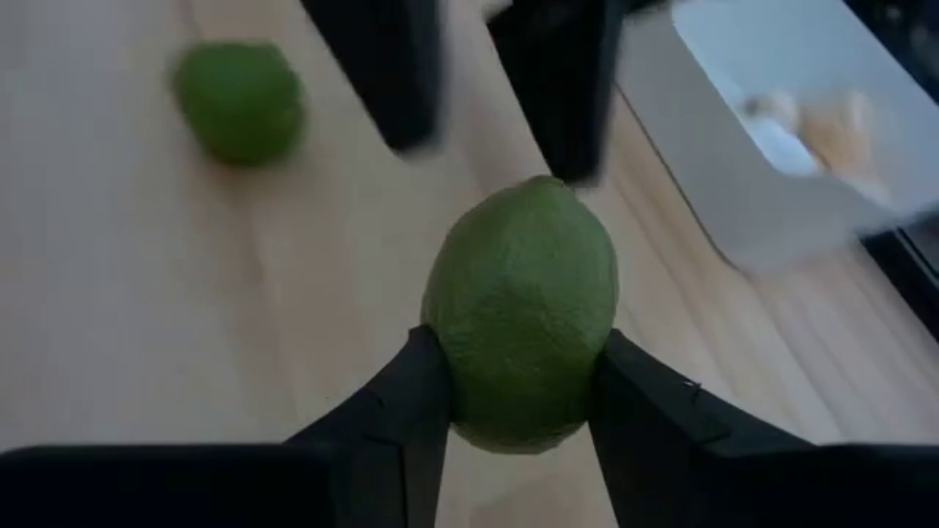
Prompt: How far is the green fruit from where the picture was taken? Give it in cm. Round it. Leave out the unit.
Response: 9

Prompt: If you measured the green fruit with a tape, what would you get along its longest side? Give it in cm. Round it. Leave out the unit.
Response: 6

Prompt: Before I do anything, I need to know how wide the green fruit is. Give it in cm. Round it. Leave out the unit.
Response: 4

